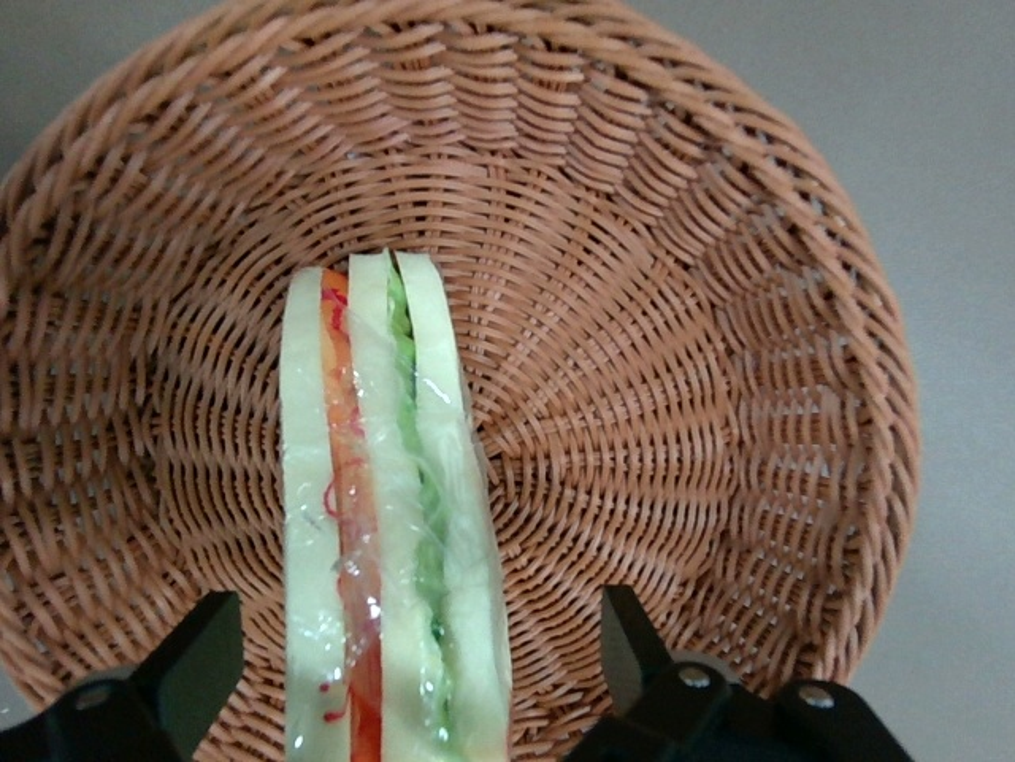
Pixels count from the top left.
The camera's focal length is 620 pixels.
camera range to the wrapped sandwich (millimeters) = 133
